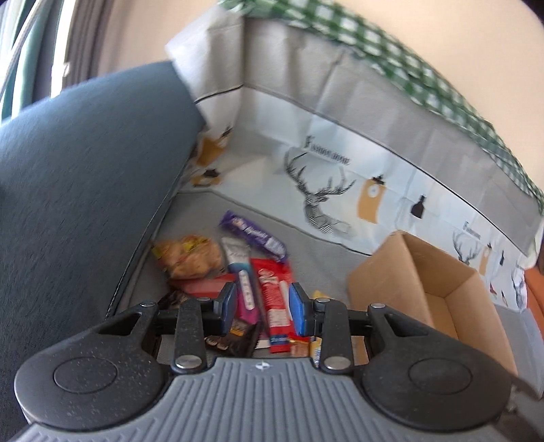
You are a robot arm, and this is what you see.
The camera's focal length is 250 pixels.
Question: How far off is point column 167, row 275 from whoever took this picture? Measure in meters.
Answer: ~0.292 meters

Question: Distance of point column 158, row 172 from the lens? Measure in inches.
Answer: ~10.7 inches

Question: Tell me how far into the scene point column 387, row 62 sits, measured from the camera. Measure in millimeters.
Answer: ~429 millimeters

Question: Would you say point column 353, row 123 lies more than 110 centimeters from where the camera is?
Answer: no

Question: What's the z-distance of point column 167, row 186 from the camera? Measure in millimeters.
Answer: ~333 millimeters

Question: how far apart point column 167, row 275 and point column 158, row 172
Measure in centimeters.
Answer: ~12.5 centimeters

